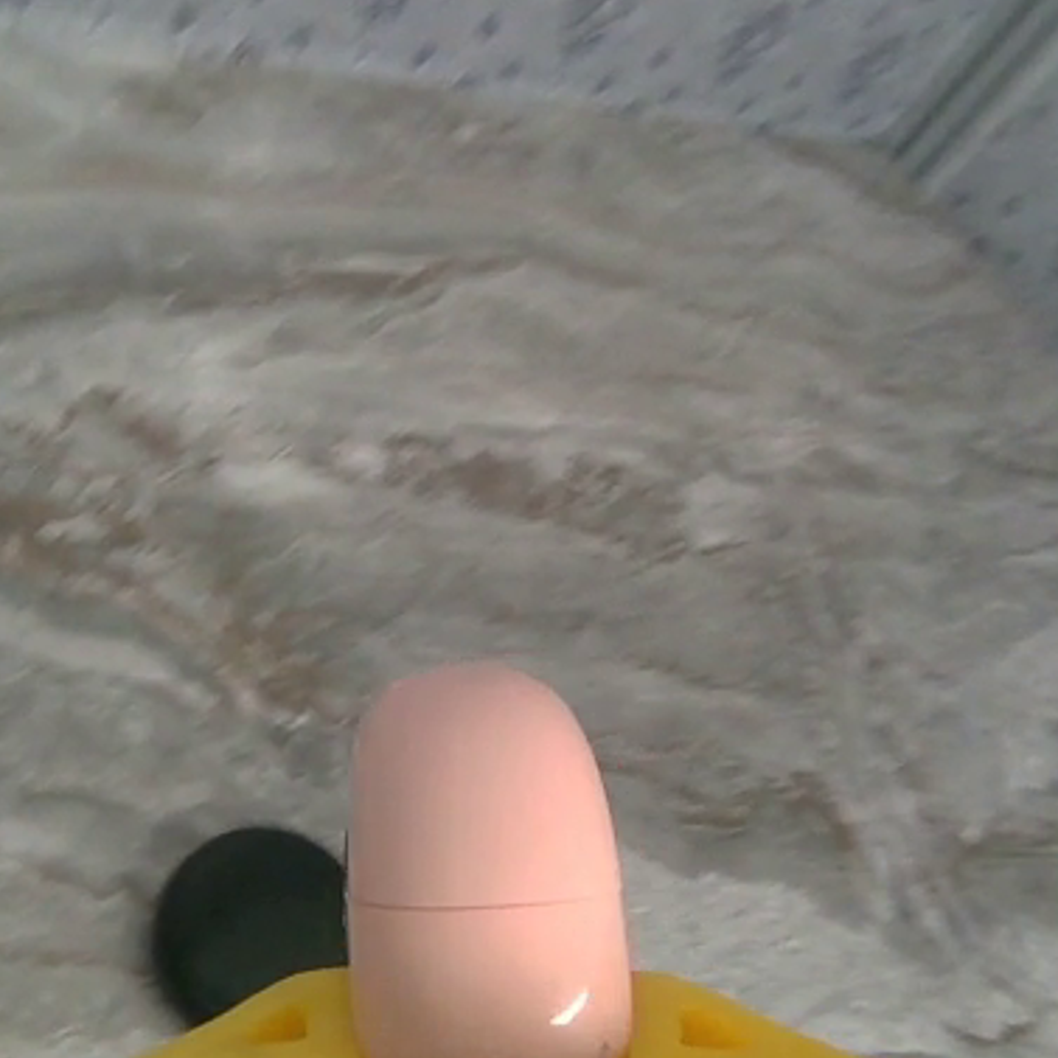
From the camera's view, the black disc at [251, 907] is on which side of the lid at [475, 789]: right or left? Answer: Left.
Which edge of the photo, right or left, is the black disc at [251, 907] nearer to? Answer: Left.
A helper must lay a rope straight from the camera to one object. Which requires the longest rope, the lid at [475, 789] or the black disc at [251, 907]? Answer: The black disc.
